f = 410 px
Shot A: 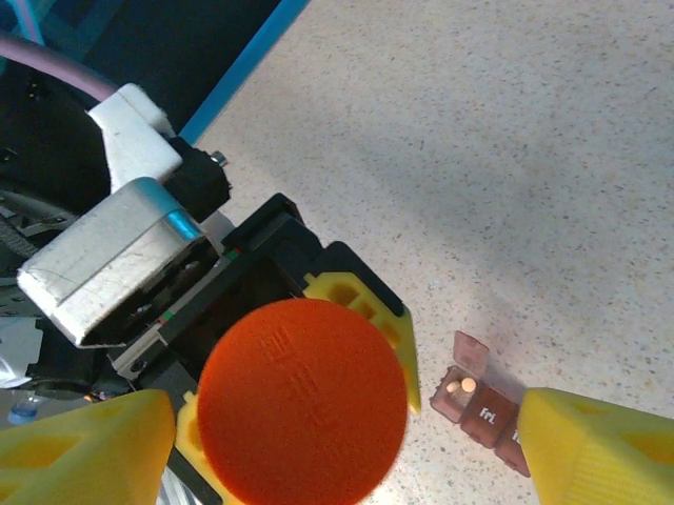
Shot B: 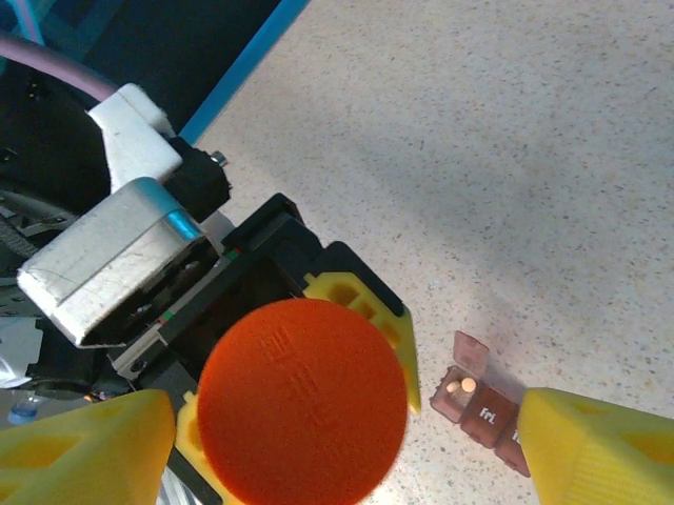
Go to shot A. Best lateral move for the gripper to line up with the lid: right.
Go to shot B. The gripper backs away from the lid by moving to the left.
